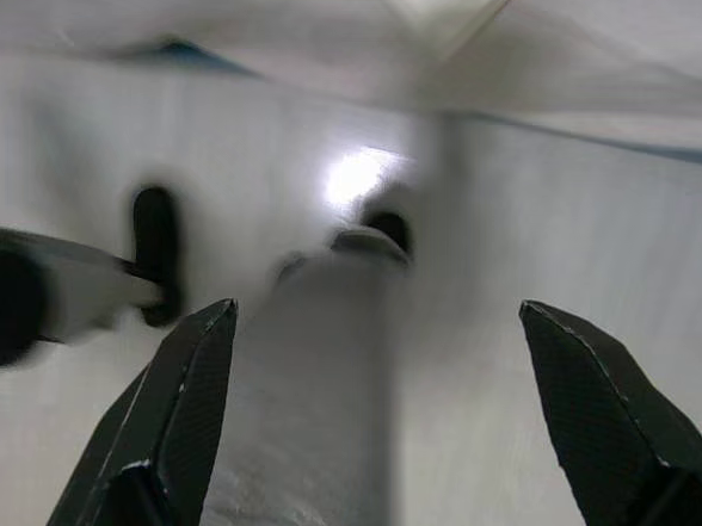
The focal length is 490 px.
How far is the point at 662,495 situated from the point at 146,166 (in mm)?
620

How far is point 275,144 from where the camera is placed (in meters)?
0.58

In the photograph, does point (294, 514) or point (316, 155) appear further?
point (316, 155)

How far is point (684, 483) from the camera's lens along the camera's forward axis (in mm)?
67

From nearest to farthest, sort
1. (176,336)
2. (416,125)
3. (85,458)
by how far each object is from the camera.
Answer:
(85,458) < (176,336) < (416,125)

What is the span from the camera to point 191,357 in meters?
0.09

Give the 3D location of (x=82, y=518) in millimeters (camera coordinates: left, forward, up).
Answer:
(35, 63, -34)

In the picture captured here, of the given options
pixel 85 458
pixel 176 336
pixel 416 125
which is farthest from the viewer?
pixel 416 125

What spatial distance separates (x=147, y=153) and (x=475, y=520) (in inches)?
24.74

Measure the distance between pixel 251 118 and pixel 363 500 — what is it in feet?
1.73

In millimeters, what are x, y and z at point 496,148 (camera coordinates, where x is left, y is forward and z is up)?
(-169, 562, 134)

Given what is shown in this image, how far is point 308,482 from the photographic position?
0.12 meters

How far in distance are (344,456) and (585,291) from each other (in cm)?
53.3

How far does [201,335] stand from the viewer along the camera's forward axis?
0.09 m

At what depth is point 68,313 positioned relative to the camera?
39.0 centimetres

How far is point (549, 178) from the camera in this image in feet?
1.86

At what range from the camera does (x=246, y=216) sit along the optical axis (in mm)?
596

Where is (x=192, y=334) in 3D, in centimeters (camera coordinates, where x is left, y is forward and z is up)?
(2.9, 8.9, -1.3)

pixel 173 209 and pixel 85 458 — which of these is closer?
pixel 85 458

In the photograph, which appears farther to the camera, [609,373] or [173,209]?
[173,209]

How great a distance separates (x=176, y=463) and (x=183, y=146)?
0.57 m

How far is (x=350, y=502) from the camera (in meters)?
0.11
